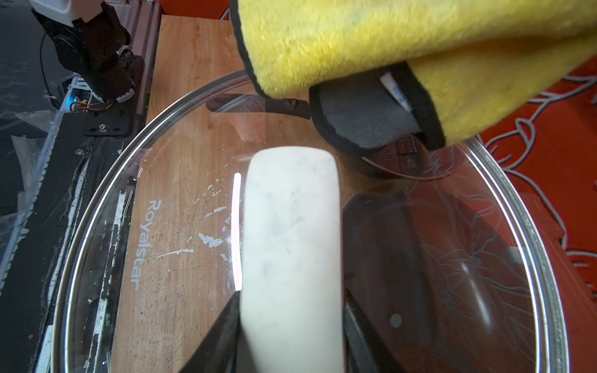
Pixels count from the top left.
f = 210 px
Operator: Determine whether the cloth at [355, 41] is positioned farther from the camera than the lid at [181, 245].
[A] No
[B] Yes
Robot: A
